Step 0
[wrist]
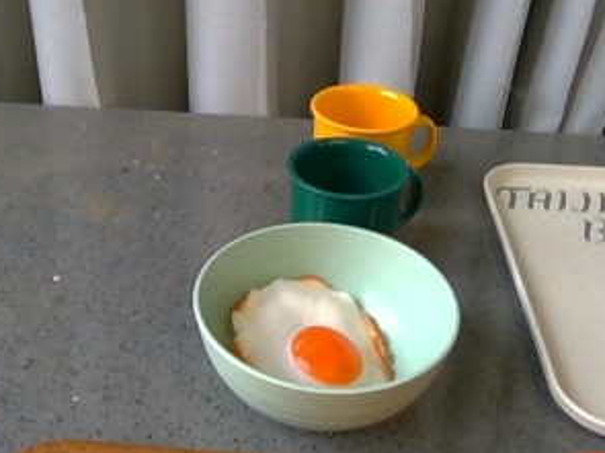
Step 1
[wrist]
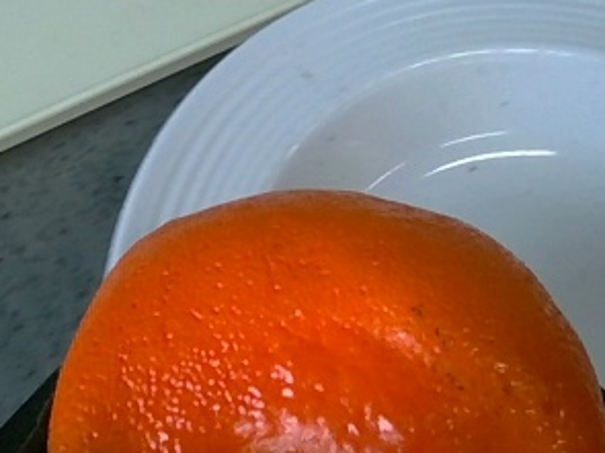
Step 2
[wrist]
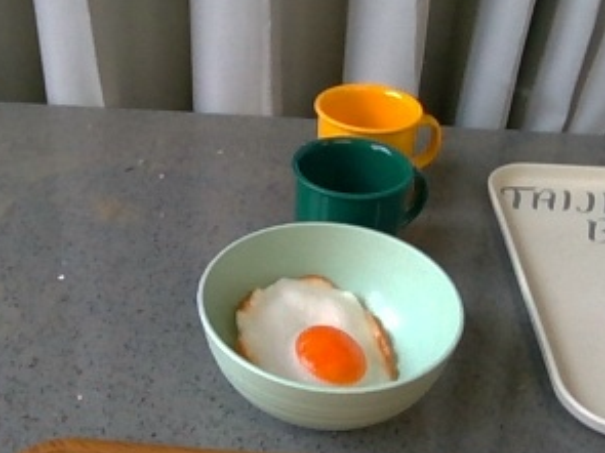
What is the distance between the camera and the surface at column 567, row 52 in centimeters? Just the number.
65.6
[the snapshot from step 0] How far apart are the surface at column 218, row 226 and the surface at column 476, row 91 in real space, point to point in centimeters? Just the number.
27.1
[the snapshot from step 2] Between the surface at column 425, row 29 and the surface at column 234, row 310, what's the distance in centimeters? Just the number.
34.2
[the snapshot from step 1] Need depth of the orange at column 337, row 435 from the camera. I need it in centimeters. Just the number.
7.2
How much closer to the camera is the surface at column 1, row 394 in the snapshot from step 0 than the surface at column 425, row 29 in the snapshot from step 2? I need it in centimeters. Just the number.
26.4
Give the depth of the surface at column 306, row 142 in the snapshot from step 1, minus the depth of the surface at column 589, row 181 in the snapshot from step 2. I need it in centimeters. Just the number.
-41.9
